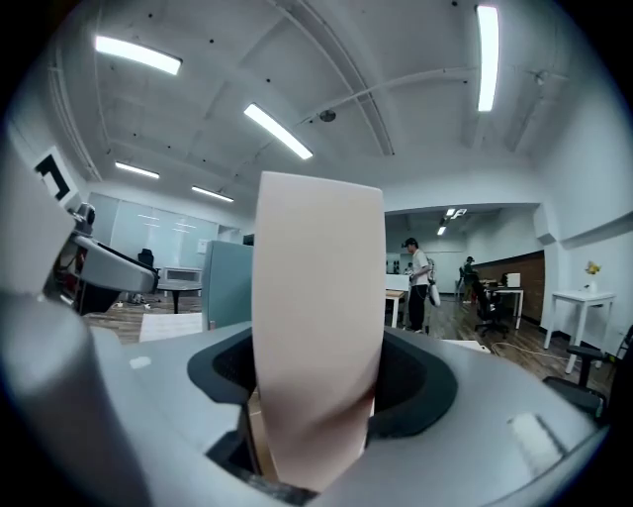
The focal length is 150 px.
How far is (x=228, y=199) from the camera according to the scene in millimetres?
3729

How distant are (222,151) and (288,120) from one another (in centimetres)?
200.5

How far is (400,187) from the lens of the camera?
2407mm

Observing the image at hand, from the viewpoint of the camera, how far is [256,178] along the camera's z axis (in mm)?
4171

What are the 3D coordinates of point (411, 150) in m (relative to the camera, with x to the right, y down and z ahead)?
(1.786, -1.948, 2.282)

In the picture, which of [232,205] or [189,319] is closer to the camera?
[189,319]

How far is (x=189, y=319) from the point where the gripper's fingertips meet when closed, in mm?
780

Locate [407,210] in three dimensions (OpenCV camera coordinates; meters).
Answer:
(1.540, -0.706, 2.327)

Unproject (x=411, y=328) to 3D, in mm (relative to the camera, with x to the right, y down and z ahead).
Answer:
(1696, 1413, 2301)

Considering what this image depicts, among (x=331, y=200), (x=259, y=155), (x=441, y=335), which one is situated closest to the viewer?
(x=331, y=200)

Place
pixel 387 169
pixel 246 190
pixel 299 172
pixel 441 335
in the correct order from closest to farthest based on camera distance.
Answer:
pixel 441 335 < pixel 387 169 < pixel 299 172 < pixel 246 190

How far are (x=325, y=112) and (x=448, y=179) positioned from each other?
2205 mm

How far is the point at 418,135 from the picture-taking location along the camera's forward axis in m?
1.95

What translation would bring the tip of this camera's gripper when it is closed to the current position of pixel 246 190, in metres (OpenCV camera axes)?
(-2.567, -2.201, 4.687)

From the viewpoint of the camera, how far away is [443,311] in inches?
123.84

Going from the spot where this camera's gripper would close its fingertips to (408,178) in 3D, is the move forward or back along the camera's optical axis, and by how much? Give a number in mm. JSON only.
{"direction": "forward", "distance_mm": 2213}

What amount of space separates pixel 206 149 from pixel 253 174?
1515mm

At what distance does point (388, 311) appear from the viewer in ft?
10.26

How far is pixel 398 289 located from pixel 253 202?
5729 mm

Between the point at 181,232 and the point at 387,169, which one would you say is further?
the point at 181,232

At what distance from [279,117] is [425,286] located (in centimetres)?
401.7

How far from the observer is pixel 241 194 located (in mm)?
5027

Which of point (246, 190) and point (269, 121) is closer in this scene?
point (269, 121)

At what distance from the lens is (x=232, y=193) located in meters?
4.76

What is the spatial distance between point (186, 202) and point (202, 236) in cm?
121.9

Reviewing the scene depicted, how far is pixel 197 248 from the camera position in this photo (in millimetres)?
4070

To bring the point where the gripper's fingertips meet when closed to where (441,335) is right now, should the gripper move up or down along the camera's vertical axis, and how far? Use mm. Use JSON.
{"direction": "down", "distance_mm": 1347}
